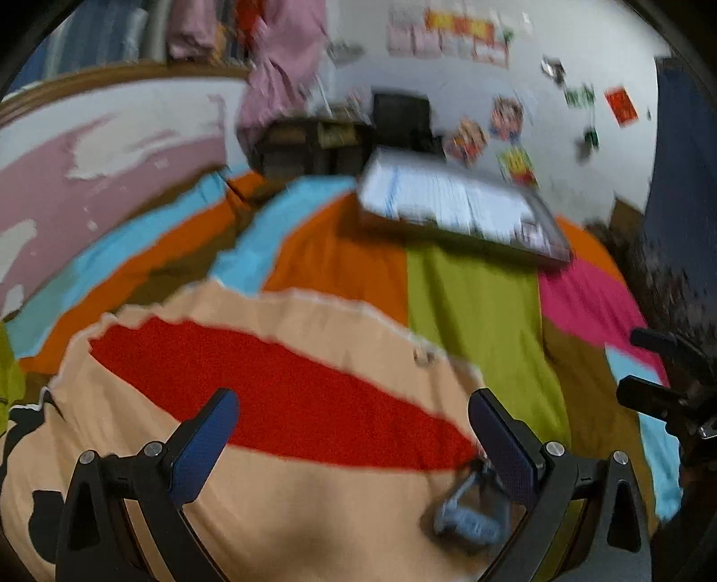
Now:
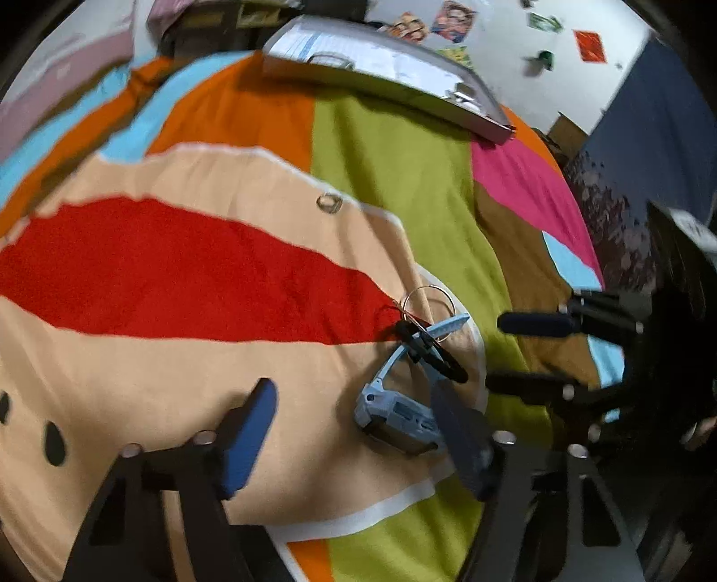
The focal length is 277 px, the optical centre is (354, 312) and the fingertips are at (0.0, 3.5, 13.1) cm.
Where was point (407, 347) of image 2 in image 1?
[478, 475]
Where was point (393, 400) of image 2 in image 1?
[463, 514]
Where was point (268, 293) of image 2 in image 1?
[375, 433]
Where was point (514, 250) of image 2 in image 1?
[577, 376]
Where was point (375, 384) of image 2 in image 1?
[451, 502]
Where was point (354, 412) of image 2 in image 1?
[434, 522]
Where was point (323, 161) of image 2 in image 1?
[417, 316]
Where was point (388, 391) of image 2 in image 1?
[460, 508]
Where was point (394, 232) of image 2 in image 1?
[475, 382]
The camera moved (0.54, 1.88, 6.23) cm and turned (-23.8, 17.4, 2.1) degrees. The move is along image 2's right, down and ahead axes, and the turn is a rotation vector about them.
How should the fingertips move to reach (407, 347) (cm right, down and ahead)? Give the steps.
Match in image 1: (478, 475)
Lens distortion: too large to triangulate
Depth by eye ≈ 16.3 cm
Right of the camera = (x - centre x) × depth / focal length = (407 - 354) × 16.3 / 277 = 3.1 cm
Down from the camera = (y - centre y) × depth / focal length = (347 - 312) × 16.3 / 277 = 2.1 cm
Offset = (right, down, depth) - fingertips = (3.1, 2.1, 16.3) - (0.0, 3.5, 13.1) = (3.1, -1.4, 3.2) cm
If I closed now, would that point be between the fingertips? no
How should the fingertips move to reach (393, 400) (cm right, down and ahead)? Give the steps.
Match in image 1: (463, 514)
Lens distortion: too large to triangulate
Depth by eye ≈ 12.9 cm
Right of the camera ≈ 1.9 cm
Down from the camera ≈ 4.3 cm
Offset = (right, down, depth) - fingertips = (1.9, 4.3, 12.9) - (0.0, 3.5, 13.1) = (1.9, 0.8, -0.2) cm
If I closed now, would that point be between the fingertips? yes
